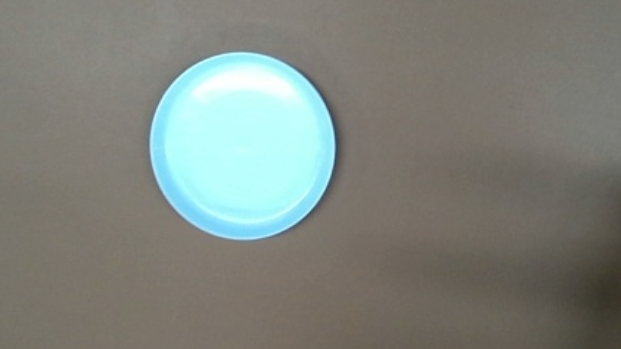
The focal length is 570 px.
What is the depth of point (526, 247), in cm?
56.4
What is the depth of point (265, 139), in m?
0.57
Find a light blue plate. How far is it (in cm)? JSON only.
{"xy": [243, 133], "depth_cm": 56.8}
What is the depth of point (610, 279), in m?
0.56
